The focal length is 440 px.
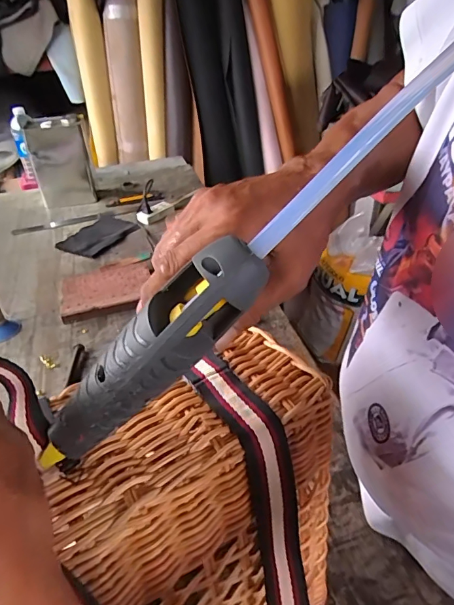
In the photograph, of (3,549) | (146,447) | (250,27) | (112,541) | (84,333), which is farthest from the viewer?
(250,27)

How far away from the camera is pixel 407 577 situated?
472 millimetres

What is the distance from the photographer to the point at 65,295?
3.024 ft

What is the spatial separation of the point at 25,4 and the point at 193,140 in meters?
1.038

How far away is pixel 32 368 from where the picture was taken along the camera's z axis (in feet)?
2.590

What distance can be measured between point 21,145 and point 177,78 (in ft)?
3.098

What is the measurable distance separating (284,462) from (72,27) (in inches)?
94.02

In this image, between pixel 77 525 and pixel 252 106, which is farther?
pixel 252 106

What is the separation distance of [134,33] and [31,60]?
521 millimetres

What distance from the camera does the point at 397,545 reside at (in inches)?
19.52

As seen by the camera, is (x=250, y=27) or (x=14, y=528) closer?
(x=14, y=528)

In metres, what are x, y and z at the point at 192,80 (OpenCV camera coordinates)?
(-0.170, -1.082, 2.089)

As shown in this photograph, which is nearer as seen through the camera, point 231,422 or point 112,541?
point 112,541

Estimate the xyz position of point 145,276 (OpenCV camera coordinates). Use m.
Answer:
(-0.176, -0.058, 0.960)

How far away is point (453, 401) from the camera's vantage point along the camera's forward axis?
0.269 metres

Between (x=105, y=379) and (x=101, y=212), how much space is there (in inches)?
46.61

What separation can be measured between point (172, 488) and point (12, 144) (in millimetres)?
2459

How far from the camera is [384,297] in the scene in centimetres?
35.0

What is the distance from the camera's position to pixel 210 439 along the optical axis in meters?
0.263

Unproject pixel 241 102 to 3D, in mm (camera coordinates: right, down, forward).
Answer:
(77, -1047, 2246)

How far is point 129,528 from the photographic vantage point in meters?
0.233

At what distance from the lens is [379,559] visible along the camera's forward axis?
19.21 inches

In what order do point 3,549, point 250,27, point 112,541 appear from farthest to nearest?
point 250,27, point 112,541, point 3,549
